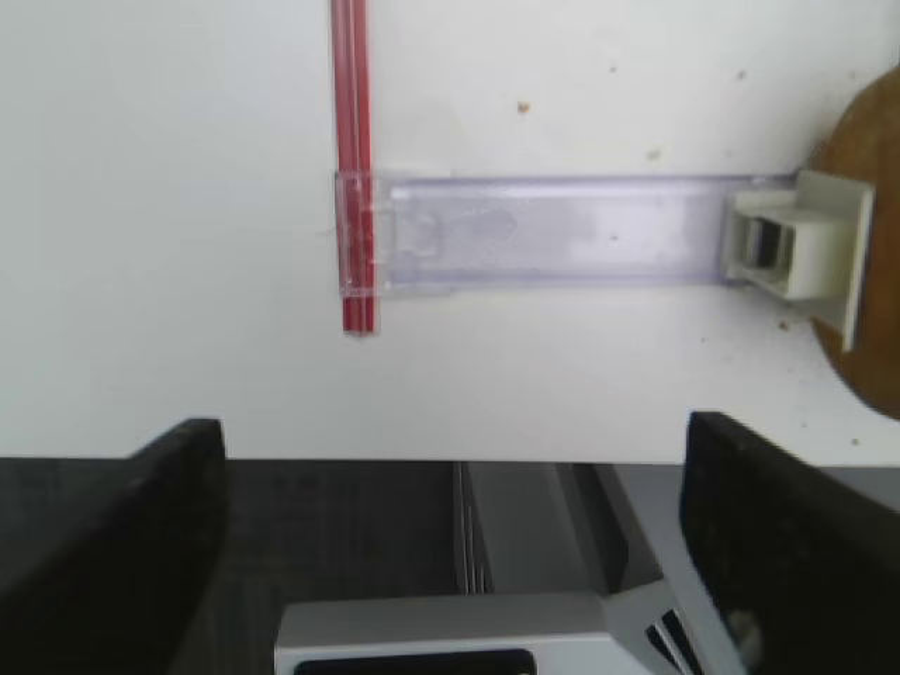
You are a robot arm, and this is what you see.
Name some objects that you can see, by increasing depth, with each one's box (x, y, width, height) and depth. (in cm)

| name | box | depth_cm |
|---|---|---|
| white plastic part | [723, 170, 152, 182] | 17.6 |
| red stick | [330, 0, 45, 335] | 20.3 |
| clear plastic case | [336, 172, 452, 125] | 22.1 |

